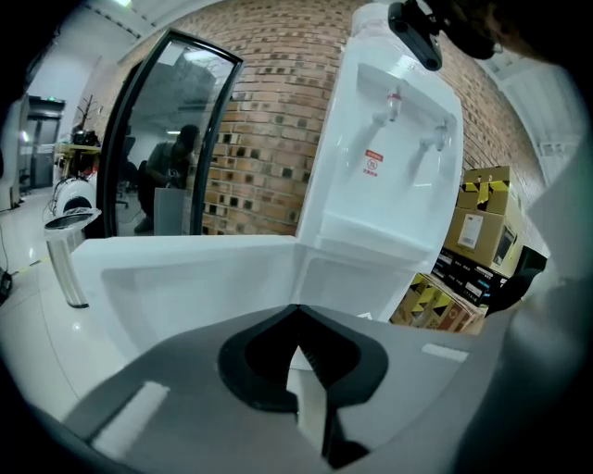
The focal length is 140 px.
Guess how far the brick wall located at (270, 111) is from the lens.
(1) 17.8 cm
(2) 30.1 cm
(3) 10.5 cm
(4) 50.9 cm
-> 4
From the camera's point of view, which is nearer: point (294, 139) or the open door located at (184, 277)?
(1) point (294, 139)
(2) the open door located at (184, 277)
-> 2
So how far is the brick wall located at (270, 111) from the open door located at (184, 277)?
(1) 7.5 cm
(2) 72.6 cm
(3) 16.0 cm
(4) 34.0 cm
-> 2
